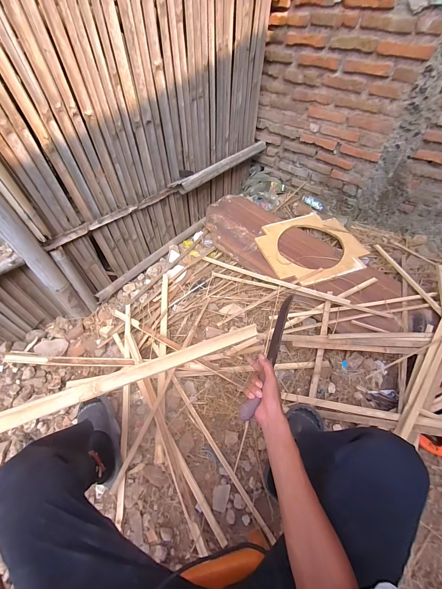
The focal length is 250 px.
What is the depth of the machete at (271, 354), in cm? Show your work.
Edges: (292, 295), (242, 421)
True size ≈ 35.3 cm
Size in the image = √((292 - 242)² + (421 - 295)²) = 136 px
Depth = focal length · true size / size in the image = 250 · 35.3 / 136 = 64.9 cm
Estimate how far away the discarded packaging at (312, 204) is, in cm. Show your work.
Edges: (303, 196), (323, 209)
True size ≈ 15.7 cm
Size in the image = √((323 - 303)² + (209 - 196)²) = 24 px
Depth = focal length · true size / size in the image = 250 · 15.7 / 24 = 163.5 cm
